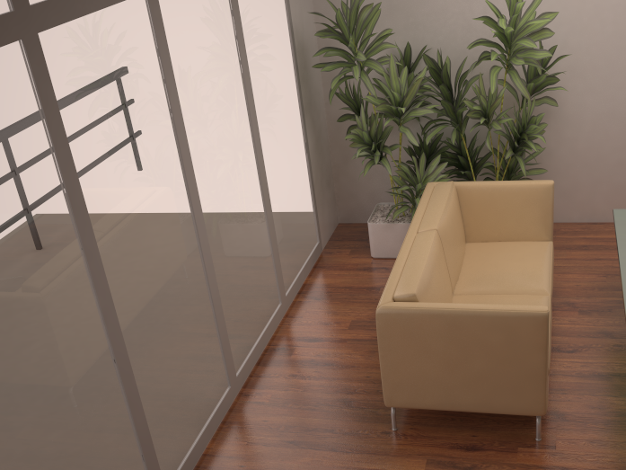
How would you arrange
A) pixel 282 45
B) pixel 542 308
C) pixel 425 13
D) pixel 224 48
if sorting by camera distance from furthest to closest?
pixel 425 13 → pixel 282 45 → pixel 224 48 → pixel 542 308

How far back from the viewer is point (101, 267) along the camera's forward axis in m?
3.43

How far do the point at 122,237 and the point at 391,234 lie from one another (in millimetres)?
3036

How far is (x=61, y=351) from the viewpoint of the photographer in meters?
3.16

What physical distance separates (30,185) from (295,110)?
321cm

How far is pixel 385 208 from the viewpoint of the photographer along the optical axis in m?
6.59

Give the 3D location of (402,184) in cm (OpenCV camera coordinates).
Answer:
(70, -39, 621)

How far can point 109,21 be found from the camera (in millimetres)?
3540

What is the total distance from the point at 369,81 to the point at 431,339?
231 cm

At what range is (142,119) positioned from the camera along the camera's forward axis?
3.80 metres

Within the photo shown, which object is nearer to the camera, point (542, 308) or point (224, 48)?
point (542, 308)

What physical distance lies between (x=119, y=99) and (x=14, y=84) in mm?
721

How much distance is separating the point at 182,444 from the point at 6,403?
1.47 metres

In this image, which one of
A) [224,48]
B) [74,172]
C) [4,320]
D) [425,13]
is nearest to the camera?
[4,320]

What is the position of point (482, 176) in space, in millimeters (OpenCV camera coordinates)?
(1407, -480, 6601)

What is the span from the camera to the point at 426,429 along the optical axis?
4.35 m

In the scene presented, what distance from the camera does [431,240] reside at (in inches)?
182

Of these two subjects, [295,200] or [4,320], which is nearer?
[4,320]

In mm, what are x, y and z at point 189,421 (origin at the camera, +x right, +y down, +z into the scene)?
(-670, 1003, 4229)

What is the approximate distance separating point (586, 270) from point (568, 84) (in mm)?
1444

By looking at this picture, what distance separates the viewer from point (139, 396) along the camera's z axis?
12.2 ft

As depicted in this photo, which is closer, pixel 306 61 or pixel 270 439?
pixel 270 439

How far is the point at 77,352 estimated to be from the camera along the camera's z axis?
10.7 ft
